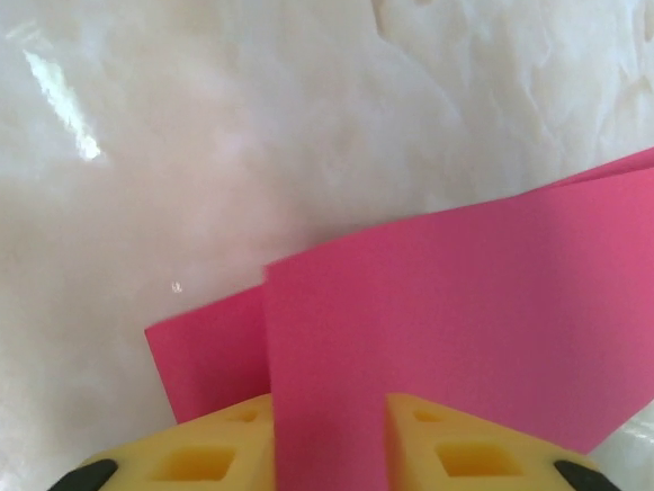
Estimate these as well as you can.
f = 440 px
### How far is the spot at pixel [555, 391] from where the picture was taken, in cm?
Looks like 14.6 centimeters.

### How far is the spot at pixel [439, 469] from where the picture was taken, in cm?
Looks like 6.1 centimeters.

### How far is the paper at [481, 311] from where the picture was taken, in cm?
Looks like 13.2 centimeters.

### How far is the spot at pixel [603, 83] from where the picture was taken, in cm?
Looks like 14.6 centimeters.

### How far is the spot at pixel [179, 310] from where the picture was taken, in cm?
Looks like 9.7 centimeters.

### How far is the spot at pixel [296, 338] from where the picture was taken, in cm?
Looks like 10.3 centimeters.

